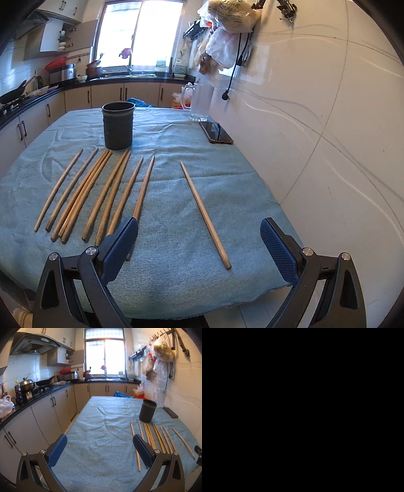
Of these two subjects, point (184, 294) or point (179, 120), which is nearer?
point (184, 294)

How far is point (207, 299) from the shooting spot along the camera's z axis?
13.4 centimetres

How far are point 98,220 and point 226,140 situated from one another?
0.41m

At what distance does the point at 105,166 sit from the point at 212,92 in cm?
47.0

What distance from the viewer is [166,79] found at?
1.31 meters

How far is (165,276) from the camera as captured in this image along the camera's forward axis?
0.493 ft

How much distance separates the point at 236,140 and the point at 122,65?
1.94 meters

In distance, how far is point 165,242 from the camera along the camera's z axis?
19.0 cm

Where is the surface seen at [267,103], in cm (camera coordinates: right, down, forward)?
(25.0, -26.1, 49.4)

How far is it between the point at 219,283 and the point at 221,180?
20.7cm

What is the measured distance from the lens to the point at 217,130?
1.719 ft

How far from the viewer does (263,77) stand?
0.49m

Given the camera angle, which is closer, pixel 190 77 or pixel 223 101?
pixel 223 101

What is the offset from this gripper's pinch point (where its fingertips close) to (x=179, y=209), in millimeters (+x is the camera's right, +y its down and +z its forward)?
(-33, 19, 112)

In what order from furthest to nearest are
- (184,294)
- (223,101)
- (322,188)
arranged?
(223,101) → (322,188) → (184,294)

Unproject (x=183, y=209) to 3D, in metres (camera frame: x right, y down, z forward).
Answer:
(-0.025, 0.057, 0.243)

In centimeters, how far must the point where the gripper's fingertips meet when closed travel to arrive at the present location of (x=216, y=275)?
9.7

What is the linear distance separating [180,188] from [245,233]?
138 millimetres

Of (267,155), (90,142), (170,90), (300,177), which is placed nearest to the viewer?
(90,142)

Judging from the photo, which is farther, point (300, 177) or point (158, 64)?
point (158, 64)

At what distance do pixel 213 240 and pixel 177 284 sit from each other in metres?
0.08

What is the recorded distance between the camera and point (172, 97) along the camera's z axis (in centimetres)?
143.7

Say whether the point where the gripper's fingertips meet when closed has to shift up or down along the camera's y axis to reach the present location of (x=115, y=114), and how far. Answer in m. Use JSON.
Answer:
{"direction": "up", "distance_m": 0.165}

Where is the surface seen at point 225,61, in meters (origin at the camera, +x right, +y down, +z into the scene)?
(0.136, -0.585, 0.638)

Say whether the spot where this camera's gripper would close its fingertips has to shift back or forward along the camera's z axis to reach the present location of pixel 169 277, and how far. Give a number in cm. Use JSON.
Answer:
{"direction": "forward", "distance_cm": 2.1}

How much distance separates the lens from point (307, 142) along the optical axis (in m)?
0.35

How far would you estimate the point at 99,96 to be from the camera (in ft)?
3.89
